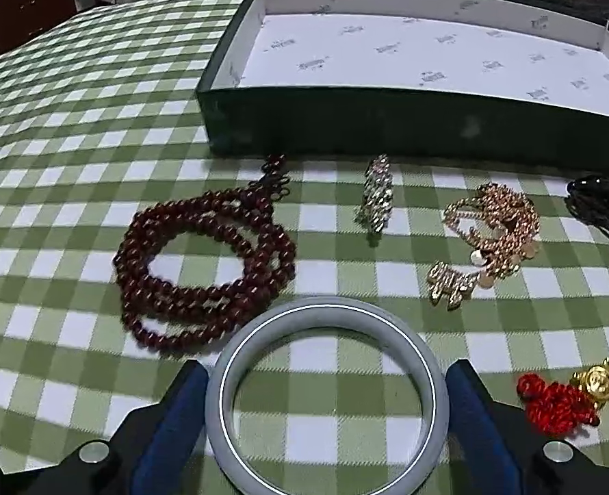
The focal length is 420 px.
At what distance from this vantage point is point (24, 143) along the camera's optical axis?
21.8 cm

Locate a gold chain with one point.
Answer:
(493, 238)

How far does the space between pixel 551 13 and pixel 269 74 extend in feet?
0.891

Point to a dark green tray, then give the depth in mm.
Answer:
[466,132], 175 mm

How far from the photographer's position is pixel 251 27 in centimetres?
27.3

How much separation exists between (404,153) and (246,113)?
7.3 centimetres

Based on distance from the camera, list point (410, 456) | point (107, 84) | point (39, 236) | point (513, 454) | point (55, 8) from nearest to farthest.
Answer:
point (513, 454), point (410, 456), point (39, 236), point (107, 84), point (55, 8)

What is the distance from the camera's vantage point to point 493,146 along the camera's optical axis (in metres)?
0.180

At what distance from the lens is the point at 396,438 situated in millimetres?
110

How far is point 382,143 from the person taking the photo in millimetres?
184

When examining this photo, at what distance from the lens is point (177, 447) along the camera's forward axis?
0.087 metres

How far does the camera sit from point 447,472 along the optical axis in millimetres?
102

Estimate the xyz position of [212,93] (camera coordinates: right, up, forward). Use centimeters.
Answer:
(-3.9, 6.4, 16.6)

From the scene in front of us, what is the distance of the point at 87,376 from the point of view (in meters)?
0.124

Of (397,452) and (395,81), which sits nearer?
(397,452)

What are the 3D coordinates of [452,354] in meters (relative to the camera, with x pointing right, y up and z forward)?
(0.047, -0.034, 0.126)

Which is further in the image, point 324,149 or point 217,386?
point 324,149

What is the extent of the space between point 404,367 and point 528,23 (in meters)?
0.346

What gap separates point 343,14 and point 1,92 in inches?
12.14
